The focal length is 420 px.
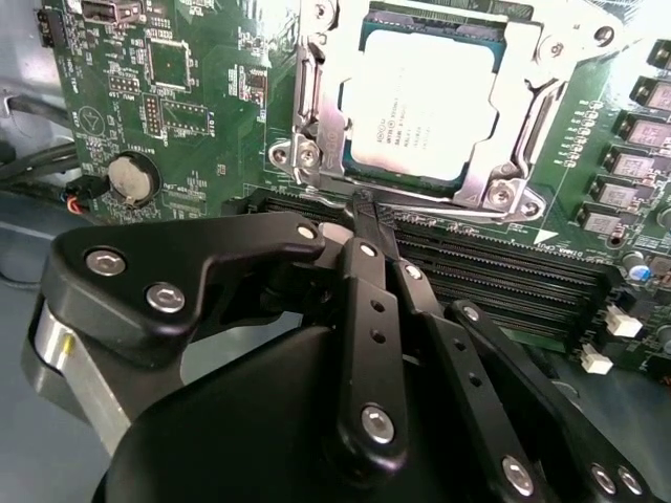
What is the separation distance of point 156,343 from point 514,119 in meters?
0.119

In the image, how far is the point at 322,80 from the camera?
0.136 m

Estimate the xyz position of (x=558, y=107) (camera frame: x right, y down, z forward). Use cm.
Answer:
(7.0, -4.4, 12.9)

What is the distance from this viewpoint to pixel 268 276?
106 mm

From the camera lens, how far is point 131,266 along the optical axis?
7.3 centimetres

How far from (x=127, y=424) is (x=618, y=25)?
151mm

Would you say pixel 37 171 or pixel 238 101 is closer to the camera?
pixel 238 101

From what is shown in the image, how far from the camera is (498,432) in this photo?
0.071 m

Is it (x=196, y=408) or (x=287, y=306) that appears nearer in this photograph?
(x=196, y=408)

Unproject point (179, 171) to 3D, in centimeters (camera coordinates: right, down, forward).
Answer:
(-6.5, -3.3, 17.6)

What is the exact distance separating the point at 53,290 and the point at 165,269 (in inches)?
0.69

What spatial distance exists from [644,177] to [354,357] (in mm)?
116

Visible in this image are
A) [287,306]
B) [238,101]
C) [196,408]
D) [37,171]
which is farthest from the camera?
[37,171]

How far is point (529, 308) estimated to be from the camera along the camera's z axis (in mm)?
167

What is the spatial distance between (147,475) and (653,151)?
6.16 inches

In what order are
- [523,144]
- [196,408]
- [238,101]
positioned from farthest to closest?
[238,101] → [523,144] → [196,408]

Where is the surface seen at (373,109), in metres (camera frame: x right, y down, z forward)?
(0.013, -0.046, 0.136)

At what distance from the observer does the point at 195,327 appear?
0.234 ft

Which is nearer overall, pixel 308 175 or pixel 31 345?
pixel 31 345

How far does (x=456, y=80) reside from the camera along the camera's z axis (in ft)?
0.412

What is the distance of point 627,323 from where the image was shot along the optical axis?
0.143 metres

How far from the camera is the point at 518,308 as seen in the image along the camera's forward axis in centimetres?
16.8
